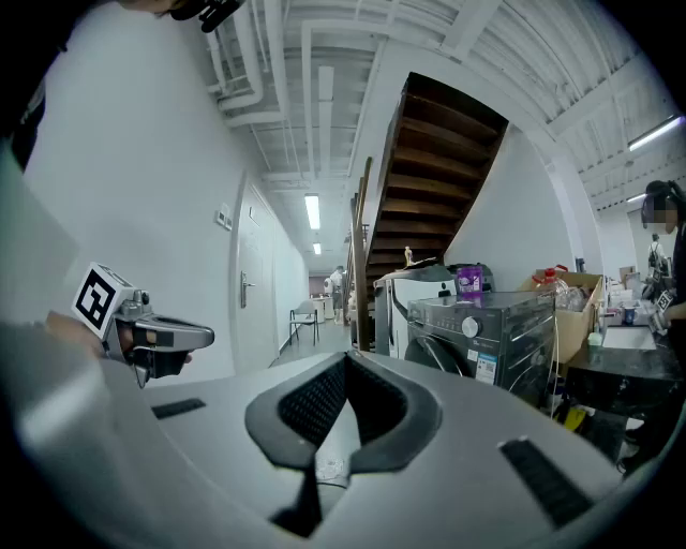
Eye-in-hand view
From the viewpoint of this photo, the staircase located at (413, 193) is 1.6 metres away.
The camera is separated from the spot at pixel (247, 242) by 1.5 metres.
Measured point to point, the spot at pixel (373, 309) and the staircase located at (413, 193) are 1.7 metres apart.
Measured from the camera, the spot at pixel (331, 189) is 2.5 metres away.
